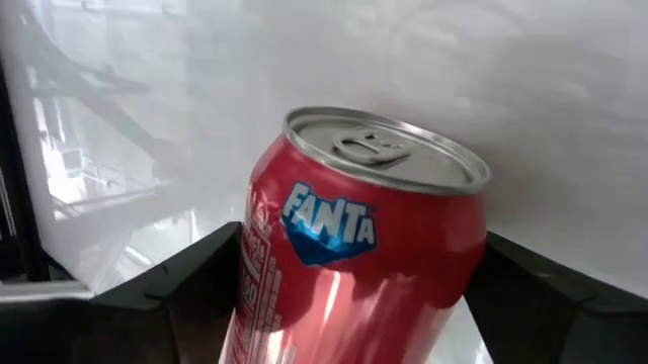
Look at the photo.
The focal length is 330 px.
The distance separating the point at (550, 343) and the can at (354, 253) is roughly 1.8in.
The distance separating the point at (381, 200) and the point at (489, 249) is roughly 1.6in.
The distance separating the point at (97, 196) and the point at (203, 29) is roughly 7.4in.
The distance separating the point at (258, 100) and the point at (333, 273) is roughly 4.4in.
